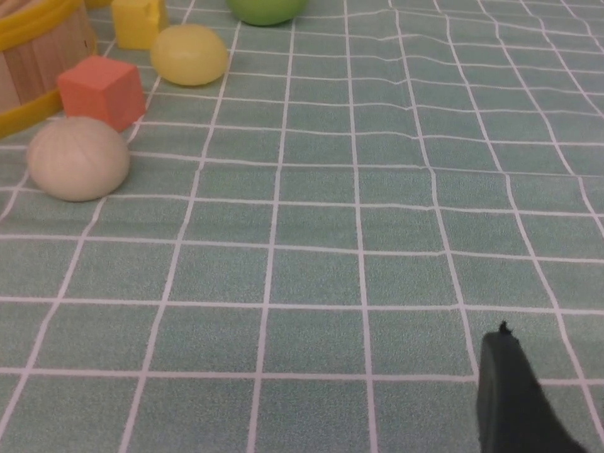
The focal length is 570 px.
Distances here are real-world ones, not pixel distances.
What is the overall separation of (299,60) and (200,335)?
0.281 meters

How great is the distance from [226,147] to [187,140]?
0.027m

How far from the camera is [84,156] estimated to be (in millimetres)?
314

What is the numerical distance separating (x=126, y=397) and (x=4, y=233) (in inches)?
5.18

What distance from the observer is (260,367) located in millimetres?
250

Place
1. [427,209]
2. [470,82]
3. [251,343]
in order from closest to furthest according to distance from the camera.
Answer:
[251,343] → [427,209] → [470,82]

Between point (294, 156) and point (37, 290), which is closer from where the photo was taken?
point (37, 290)

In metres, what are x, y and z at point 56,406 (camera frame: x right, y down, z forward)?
(-0.099, 0.073, 0.239)

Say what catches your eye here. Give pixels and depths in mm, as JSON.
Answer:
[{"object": "yellow bun", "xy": [188, 54], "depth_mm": 404}, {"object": "beige bun", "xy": [78, 159], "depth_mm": 313}]

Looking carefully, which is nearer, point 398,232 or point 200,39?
point 398,232

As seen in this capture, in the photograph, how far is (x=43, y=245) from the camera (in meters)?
0.309

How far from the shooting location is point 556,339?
25.9 centimetres

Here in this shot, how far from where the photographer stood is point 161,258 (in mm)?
301

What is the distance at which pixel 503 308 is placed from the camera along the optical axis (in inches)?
10.74

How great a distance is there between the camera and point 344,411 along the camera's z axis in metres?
0.233

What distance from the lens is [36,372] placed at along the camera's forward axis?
0.825ft

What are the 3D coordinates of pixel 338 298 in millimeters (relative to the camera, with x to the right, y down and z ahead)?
(18, 35, 278)

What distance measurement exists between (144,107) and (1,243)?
0.445ft
